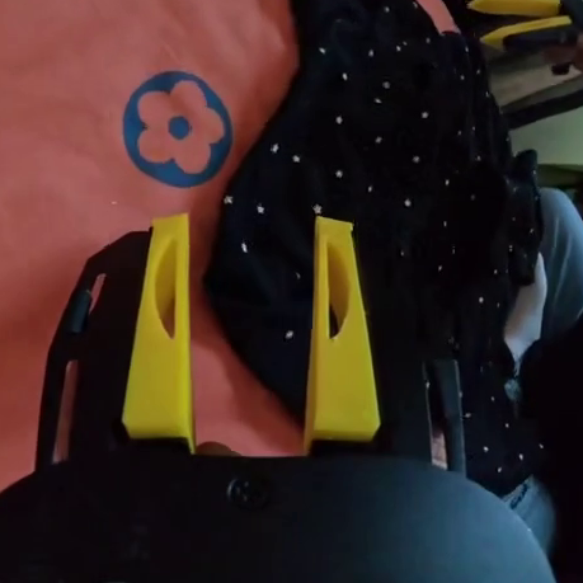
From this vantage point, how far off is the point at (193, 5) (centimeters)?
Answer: 21.5 centimeters.
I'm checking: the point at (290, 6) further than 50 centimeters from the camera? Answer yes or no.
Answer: No.
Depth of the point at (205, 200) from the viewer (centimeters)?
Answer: 22.8 centimeters.
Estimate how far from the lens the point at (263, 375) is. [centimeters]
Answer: 24.5 centimeters.
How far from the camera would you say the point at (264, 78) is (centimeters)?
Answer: 25.8 centimeters.
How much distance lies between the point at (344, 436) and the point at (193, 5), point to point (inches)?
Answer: 12.0 inches.
